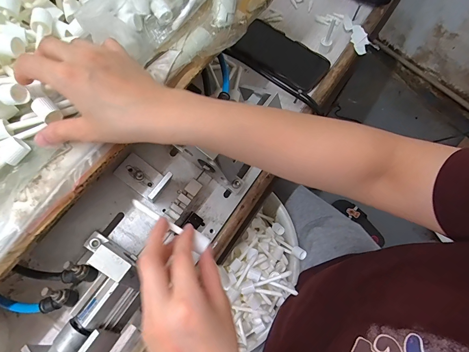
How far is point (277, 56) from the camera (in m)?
0.48
